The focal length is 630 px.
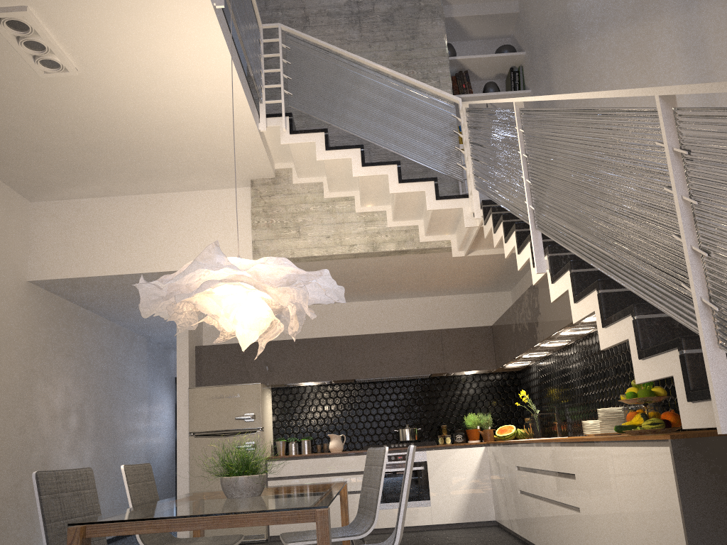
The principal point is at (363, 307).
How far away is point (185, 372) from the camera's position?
7173 millimetres

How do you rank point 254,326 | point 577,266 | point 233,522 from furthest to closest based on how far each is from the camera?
point 254,326
point 577,266
point 233,522

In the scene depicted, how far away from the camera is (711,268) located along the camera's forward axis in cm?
166

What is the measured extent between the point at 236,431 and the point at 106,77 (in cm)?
401

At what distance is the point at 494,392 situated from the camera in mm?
7687

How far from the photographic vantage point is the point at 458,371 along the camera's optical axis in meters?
7.41

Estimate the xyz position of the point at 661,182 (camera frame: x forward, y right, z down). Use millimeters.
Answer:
(1898, 899, -376)

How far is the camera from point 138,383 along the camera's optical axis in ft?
29.3

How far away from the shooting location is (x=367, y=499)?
369 cm

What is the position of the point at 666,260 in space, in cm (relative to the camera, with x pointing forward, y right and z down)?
(190, 91, -14)

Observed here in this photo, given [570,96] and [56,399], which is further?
[56,399]

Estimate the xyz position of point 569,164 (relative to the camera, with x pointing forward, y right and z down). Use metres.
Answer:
(2.70, 0.88, -0.61)

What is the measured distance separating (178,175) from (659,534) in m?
4.94

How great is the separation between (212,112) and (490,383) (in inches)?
182

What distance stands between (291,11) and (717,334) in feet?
19.8

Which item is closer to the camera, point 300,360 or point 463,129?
point 463,129

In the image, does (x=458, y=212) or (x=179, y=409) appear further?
(x=179, y=409)

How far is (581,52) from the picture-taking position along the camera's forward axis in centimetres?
501

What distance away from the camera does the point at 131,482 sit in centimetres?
350

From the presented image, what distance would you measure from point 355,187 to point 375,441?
3.19m

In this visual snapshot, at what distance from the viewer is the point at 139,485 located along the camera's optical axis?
3.61m

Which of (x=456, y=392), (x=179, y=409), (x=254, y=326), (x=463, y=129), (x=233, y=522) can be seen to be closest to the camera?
(x=233, y=522)

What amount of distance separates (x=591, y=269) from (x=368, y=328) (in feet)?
16.8
